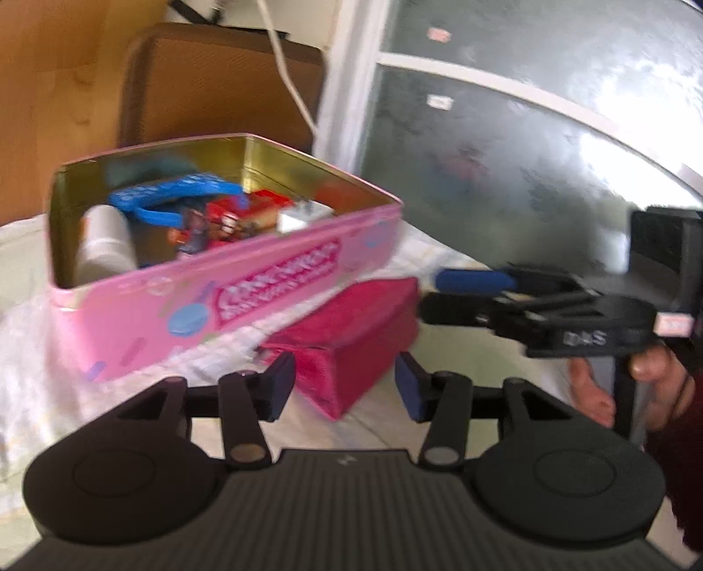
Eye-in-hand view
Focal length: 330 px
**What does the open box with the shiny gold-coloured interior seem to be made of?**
It seems to be made of metal.

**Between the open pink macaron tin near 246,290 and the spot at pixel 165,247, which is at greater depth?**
The spot at pixel 165,247

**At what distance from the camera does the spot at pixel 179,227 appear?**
Approximately 26.6 cm

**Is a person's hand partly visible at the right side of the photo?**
Yes, part of a hand is visible at the right side.

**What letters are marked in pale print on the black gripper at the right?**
The letters "DAS" are marked on it.

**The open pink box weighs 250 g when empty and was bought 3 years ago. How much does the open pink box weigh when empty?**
250 g

